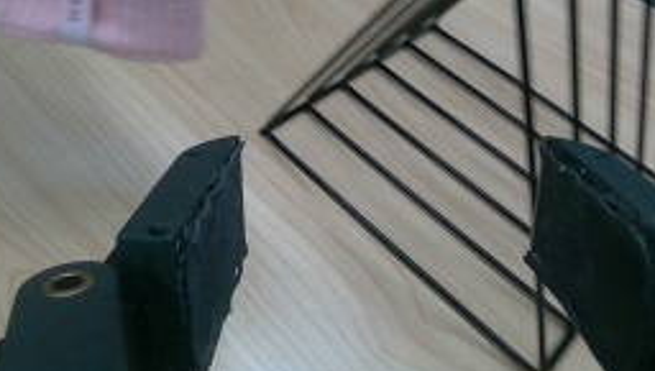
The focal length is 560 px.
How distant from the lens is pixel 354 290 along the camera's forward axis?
0.271 m

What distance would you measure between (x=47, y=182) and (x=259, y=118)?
117mm

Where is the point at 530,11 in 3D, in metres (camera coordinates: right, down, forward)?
(0.158, -0.135, 0.417)

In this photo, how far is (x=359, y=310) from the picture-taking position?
266 millimetres

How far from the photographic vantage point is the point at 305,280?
272 millimetres

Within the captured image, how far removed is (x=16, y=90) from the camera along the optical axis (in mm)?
322

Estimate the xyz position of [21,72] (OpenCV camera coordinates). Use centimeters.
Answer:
(-18.2, -6.7, 33.0)

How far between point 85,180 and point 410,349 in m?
0.184

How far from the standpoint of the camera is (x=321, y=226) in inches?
11.39

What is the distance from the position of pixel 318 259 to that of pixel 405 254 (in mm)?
44

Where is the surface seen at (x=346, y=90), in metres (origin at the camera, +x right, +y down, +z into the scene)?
(0.012, -0.060, 0.345)

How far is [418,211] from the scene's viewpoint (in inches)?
11.84

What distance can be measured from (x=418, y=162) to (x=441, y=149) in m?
0.019

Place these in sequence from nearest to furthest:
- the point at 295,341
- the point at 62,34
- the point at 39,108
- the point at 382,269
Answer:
the point at 62,34, the point at 295,341, the point at 382,269, the point at 39,108

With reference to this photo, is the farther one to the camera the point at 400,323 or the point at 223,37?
the point at 223,37

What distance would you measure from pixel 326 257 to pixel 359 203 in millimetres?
37

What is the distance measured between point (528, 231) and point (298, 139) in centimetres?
13.7

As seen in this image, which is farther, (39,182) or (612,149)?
(612,149)

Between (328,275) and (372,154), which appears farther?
(372,154)

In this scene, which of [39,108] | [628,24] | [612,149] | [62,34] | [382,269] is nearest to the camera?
[62,34]

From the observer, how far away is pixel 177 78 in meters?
0.339

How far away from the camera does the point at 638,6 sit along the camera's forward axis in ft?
1.428

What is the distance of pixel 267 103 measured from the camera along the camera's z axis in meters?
0.334
